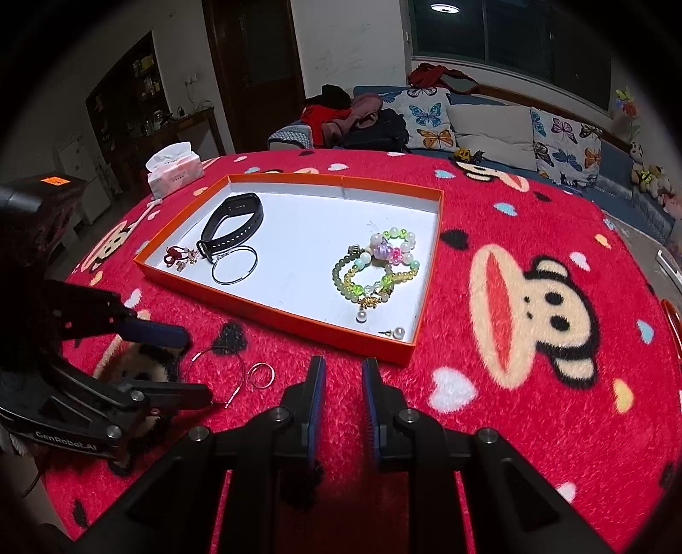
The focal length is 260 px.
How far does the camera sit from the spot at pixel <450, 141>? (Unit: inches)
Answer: 50.4 in
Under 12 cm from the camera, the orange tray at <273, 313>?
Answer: no
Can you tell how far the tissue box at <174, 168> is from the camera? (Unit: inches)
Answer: 15.7 in
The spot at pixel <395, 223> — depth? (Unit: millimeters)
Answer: 260 mm
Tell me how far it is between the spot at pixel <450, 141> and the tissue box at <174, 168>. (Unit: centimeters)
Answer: 148.3 cm
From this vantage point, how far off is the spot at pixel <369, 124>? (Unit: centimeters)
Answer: 126.0 cm
